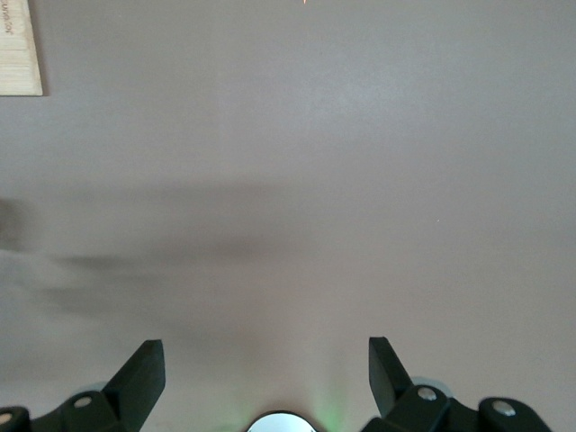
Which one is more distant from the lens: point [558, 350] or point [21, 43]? Point [558, 350].
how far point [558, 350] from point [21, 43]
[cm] About 106.0 cm.
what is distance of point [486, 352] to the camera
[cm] About 65.6 cm.
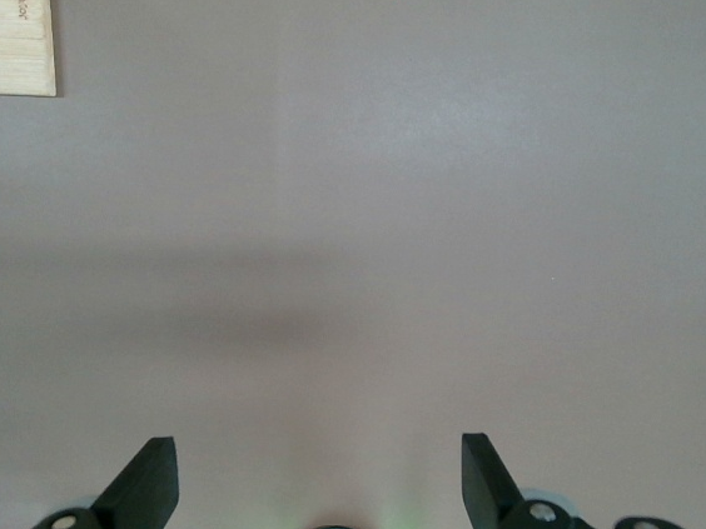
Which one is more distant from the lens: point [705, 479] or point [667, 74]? Point [705, 479].
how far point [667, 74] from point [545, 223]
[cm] About 23.2 cm.
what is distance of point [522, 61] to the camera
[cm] About 59.5 cm.
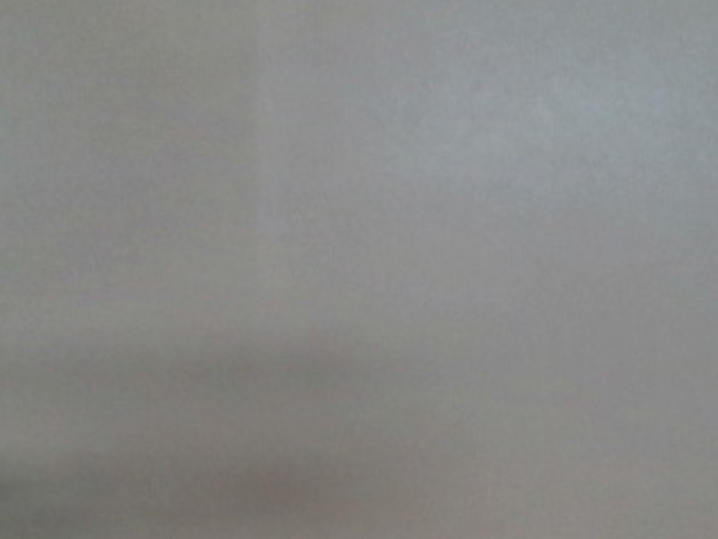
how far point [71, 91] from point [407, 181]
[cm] About 24.5 cm.
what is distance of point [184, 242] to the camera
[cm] About 64.1 cm.
